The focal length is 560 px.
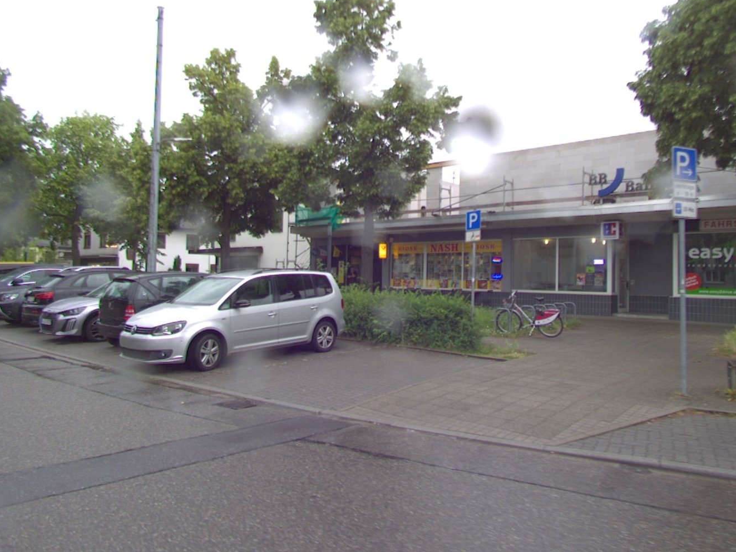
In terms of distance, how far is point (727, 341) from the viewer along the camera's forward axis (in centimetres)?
1172

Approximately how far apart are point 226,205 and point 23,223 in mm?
19892

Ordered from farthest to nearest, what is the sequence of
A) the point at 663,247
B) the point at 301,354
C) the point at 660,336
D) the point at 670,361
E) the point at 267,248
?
the point at 267,248, the point at 663,247, the point at 660,336, the point at 301,354, the point at 670,361

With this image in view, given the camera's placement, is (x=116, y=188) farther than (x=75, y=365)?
Yes

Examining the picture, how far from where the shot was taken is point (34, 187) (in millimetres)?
31624

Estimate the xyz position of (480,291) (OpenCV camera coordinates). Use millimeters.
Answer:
(4753, 640, 23197)

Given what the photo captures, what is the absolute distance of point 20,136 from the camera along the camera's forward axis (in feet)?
94.7

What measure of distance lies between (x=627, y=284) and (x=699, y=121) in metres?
10.1

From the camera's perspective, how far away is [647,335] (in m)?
13.8

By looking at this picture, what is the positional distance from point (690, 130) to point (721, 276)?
13535 mm

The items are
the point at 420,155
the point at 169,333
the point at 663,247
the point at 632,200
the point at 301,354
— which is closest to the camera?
the point at 169,333

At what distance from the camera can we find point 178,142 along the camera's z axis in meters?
21.0

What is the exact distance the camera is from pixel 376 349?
467 inches

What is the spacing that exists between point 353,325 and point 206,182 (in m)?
12.0

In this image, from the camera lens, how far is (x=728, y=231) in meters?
17.1

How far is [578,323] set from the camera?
16.7 m

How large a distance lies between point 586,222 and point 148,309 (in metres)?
15.5

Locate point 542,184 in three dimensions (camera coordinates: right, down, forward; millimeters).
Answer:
(6675, -3400, 20915)

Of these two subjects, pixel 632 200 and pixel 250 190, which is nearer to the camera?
pixel 632 200

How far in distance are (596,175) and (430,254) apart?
335 inches

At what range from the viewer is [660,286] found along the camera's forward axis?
65.0 ft

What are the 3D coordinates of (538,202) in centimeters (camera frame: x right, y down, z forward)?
(629, -264, 2018)

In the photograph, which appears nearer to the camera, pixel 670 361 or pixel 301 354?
pixel 670 361
